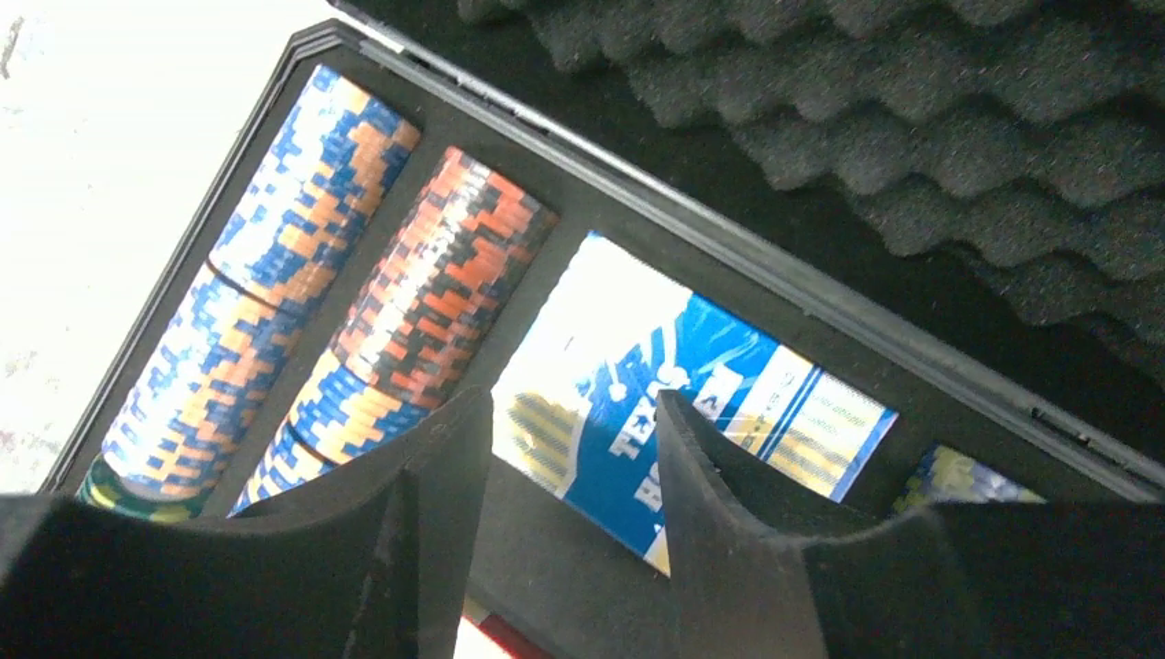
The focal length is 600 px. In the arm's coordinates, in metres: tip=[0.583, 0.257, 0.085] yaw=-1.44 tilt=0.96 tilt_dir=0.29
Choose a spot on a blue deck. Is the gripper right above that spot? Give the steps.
Blue deck: pixel (734, 353)
Where the gripper would land: (578, 400)
Error right in the image ≈ 0.040 m
Error up in the image ≈ 0.012 m
Image right, in the arm's axes = (cos(yaw), sin(yaw)) = (cos(-1.44), sin(-1.44)) = (0.130, -0.991)
Image up, in the arm's axes = (-sin(yaw), cos(yaw)) = (0.991, 0.130)
Move = error right × image right + error up × image up = 0.040 × (0.130, -0.991) + 0.012 × (0.991, 0.130) = (0.017, -0.038) m
Target = tip + move = (0.583, 0.257) + (0.017, -0.038) = (0.600, 0.219) m
Length of the move = √(0.017² + (-0.038)²) = 0.042 m
Lined up (within 0.02 m)? 0.042 ≥ 0.02, so no
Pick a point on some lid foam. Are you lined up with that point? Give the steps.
Lid foam: pixel (879, 122)
Where the gripper would land: (578, 400)
Error right in the image ≈ 0.070 m
Error up in the image ≈ 0.060 m
Image right, in the arm's axes = (cos(yaw), sin(yaw)) = (cos(-1.44), sin(-1.44)) = (0.130, -0.991)
Image up, in the arm's axes = (-sin(yaw), cos(yaw)) = (0.991, 0.130)
Move = error right × image right + error up × image up = 0.070 × (0.130, -0.991) + 0.060 × (0.991, 0.130) = (0.069, -0.062) m
Target = tip + move = (0.583, 0.257) + (0.069, -0.062) = (0.652, 0.195) m
Length of the move = √(0.069² + (-0.062)²) = 0.093 m
Lined up (within 0.02 m)? 0.093 ≥ 0.02, so no
